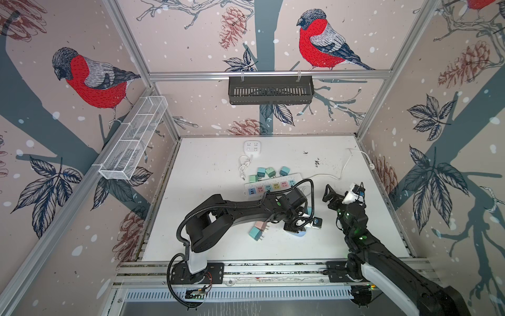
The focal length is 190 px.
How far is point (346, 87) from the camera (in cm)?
102.2
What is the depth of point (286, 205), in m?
0.667
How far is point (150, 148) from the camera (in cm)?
100.6
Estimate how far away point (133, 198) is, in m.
0.866
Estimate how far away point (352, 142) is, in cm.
120.6
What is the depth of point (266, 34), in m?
0.842
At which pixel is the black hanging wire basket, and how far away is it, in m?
(243, 90), 0.958 m
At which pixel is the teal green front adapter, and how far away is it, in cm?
(257, 234), 82.2 cm
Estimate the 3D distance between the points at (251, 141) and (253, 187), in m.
0.313
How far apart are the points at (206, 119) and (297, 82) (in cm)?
58.8
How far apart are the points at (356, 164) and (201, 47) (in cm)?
100.7
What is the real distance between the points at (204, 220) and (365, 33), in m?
0.979
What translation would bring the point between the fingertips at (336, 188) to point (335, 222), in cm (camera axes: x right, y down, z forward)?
-3.3, 12.4, -6.9
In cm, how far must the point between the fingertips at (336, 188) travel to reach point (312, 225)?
23.7
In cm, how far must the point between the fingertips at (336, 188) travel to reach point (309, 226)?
23.9
